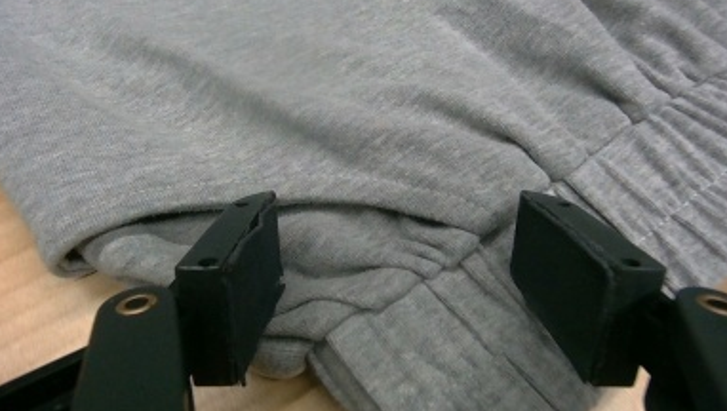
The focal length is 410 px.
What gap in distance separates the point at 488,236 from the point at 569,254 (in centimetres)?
2.5

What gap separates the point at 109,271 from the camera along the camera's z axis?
0.293 feet

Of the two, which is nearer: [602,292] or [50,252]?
[602,292]

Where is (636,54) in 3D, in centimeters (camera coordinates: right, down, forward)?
(9.4, -5.2, 14.2)

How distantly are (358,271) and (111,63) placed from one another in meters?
0.10

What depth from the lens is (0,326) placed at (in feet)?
0.35

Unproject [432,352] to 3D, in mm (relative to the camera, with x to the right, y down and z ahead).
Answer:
(14, 30, 85)

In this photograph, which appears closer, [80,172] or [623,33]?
[80,172]

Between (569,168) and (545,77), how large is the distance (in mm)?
40

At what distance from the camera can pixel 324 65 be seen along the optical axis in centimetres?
12.4

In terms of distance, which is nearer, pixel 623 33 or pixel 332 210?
pixel 332 210

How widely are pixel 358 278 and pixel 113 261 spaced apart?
0.177ft

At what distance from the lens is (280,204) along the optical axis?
0.321 ft

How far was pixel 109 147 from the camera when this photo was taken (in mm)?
103

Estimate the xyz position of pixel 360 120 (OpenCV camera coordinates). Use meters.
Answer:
(-0.001, -0.022, 0.107)

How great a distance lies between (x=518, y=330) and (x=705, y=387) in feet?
0.12

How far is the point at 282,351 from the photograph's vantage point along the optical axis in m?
0.09

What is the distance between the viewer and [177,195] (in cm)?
9.7

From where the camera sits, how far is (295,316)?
0.09 metres

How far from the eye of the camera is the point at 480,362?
8.4 centimetres

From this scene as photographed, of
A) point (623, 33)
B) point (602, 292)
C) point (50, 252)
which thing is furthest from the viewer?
point (623, 33)

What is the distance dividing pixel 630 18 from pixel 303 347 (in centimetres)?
15.7

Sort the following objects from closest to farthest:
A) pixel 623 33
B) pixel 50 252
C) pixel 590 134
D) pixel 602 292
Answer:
1. pixel 602 292
2. pixel 50 252
3. pixel 590 134
4. pixel 623 33
